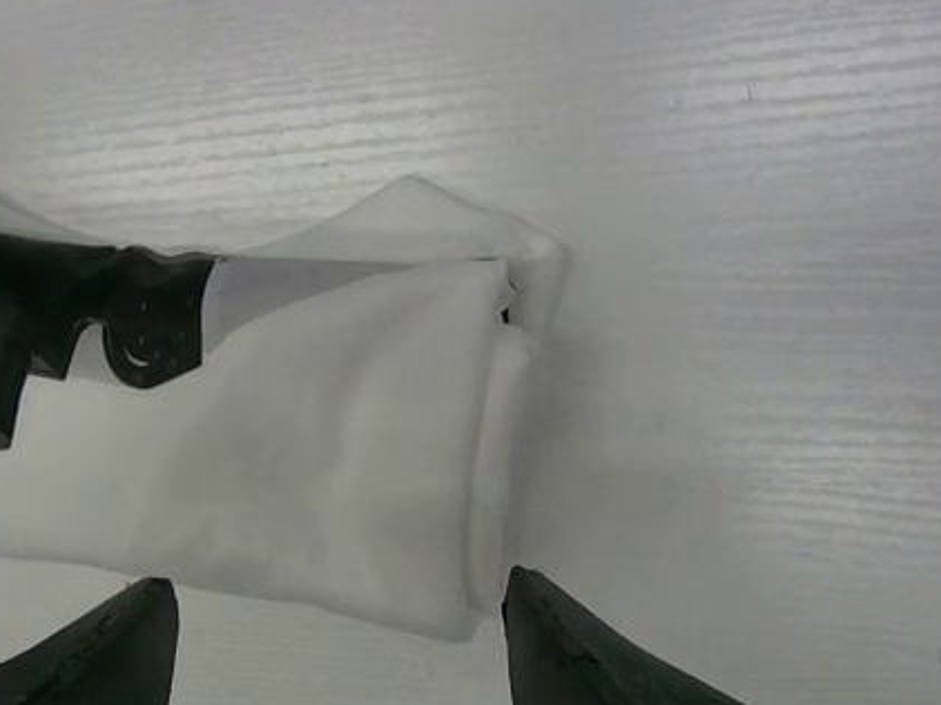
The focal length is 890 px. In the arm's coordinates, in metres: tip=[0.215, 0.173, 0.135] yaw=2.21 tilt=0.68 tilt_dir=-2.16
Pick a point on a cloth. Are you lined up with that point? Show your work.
Cloth: pixel (324, 469)
Where the gripper would land if it went straight down: (429, 490)
Error right in the picture: about -0.027 m
Error up in the picture: about 0.004 m
Picture right, in the arm's axes = (cos(yaw), sin(yaw)) = (cos(2.21), sin(2.21)) = (-0.597, 0.803)
Picture up, in the arm's axes = (-sin(yaw), cos(yaw)) = (-0.803, -0.597)
Move = error right * picture right + error up * picture up = -0.027 * (-0.597, 0.803) + 0.004 * (-0.803, -0.597) = (0.013, -0.024) m
Target = tip + move = (0.215, 0.173) + (0.013, -0.024) = (0.228, 0.149) m
Length of the move = sqrt(0.013^2 + (-0.024)^2) = 0.027 m
Lined up (within 0.02 m)? 0.027 >= 0.02, so no
